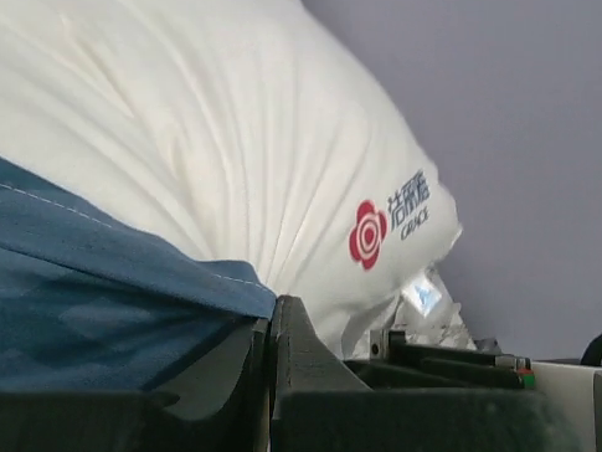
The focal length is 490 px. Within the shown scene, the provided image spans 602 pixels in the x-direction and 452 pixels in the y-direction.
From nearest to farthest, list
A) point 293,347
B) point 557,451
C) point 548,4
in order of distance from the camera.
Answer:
1. point 557,451
2. point 293,347
3. point 548,4

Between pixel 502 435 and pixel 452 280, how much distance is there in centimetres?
83.8

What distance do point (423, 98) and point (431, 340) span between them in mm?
369

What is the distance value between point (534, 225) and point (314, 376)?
0.720m

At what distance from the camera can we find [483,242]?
77.3 centimetres

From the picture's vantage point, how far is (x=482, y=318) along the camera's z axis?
820mm

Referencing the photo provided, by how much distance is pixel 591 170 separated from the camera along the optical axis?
0.648 metres

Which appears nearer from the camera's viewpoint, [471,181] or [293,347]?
[293,347]

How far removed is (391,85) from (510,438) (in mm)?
797

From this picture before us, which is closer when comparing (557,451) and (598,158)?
(557,451)

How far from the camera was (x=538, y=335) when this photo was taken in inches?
30.35

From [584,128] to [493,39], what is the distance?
0.558 feet

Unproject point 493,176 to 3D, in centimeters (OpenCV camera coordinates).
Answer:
(28.8, -7.3, 73.0)

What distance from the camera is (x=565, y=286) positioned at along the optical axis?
2.355 feet

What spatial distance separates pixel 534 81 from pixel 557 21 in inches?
2.94

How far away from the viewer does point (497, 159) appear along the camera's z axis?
2.355 feet

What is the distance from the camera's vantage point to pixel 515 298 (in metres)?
0.772

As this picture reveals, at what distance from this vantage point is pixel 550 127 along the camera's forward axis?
66.1 cm

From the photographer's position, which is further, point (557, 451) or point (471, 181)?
point (471, 181)

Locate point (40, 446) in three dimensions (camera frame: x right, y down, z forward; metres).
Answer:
(-0.017, 0.014, 0.030)

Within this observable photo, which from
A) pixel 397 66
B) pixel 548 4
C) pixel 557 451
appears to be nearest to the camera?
pixel 557 451

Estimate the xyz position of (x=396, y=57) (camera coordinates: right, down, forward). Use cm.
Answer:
(14.8, -26.0, 76.3)

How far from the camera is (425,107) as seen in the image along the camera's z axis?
2.492 feet
